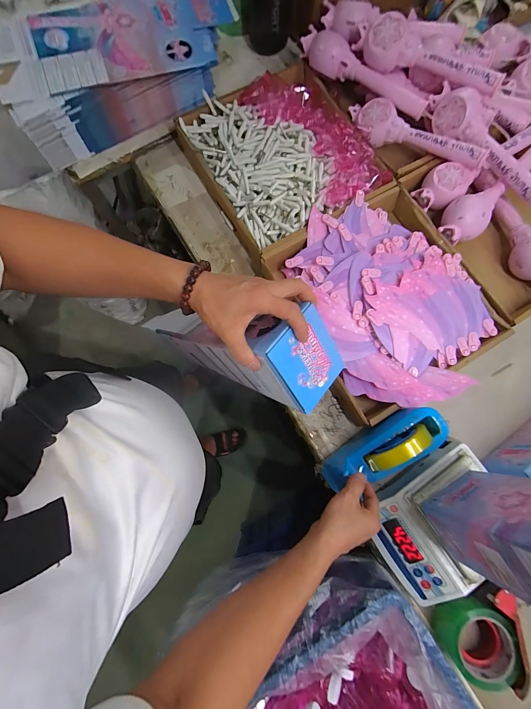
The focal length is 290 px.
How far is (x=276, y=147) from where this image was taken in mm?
648

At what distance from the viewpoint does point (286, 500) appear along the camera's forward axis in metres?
1.130

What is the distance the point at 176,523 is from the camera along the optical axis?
1.058ft

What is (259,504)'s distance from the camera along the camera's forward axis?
3.762ft

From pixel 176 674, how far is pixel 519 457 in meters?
0.566

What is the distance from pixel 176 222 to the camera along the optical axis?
65.6 cm

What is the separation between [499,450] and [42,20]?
1.208 m

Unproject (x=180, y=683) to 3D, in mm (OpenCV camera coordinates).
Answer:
(-77, 298, 260)

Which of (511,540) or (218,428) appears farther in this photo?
(218,428)

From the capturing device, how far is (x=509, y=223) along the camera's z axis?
0.637 metres

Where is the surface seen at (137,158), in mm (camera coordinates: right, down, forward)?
(-298, -452, 693)

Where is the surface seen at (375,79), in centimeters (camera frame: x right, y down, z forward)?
(24.9, -62.0, 67.3)

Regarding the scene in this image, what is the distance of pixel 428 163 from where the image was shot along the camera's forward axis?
646 millimetres

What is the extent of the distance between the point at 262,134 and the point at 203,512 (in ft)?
2.640

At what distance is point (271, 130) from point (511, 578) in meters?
0.853

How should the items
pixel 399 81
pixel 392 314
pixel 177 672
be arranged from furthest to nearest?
pixel 399 81, pixel 392 314, pixel 177 672

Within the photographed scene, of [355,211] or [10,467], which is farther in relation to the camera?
[355,211]

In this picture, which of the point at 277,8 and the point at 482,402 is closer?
the point at 482,402

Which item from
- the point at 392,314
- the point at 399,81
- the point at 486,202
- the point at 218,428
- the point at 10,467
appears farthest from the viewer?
the point at 218,428

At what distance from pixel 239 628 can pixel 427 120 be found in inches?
38.18

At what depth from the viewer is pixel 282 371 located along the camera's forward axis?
311mm

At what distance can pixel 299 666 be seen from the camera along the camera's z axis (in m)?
0.377

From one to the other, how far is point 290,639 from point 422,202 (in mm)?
825
